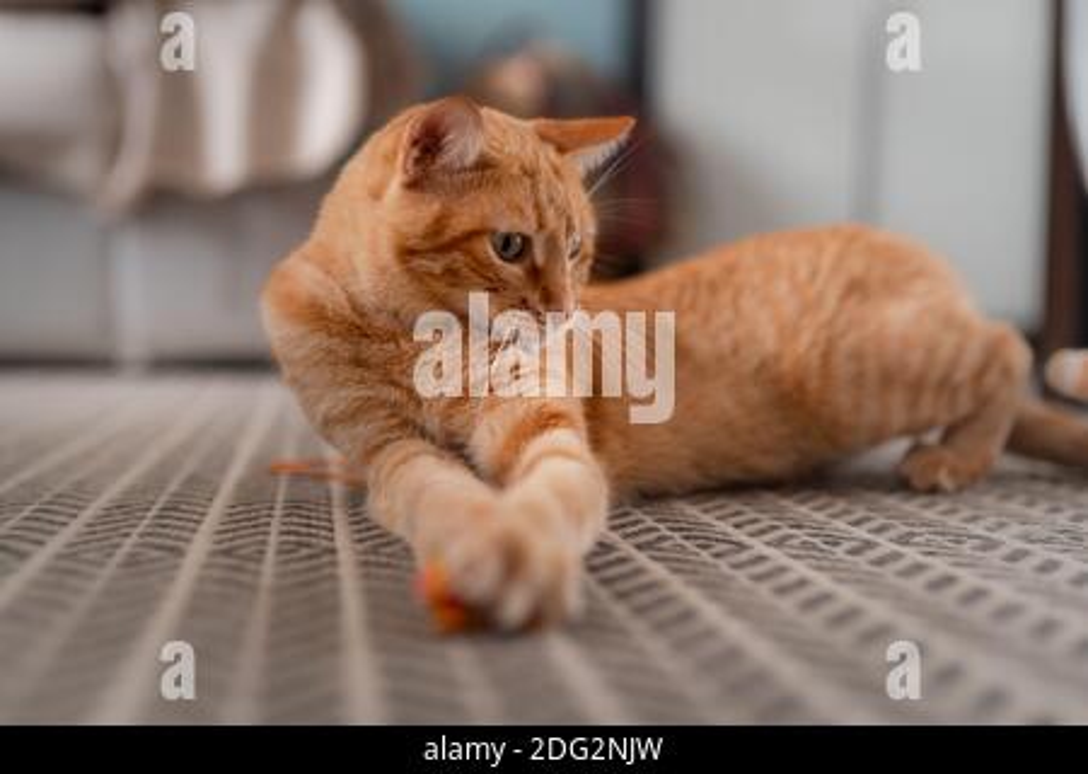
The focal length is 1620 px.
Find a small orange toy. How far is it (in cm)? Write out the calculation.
Position in the image: (443, 601)
Opposite edges: (421, 569), (463, 630)
Apparent size = sqrt((463 - 421)**2 + (630 - 569)**2) = 74 px
True size ~ 2.6 cm
Depth = focal length * true size / apparent size = 1620 * 2.6 / 74 = 56.9 cm
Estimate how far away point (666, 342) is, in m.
0.851
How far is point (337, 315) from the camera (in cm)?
75.4
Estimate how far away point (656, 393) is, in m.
0.835
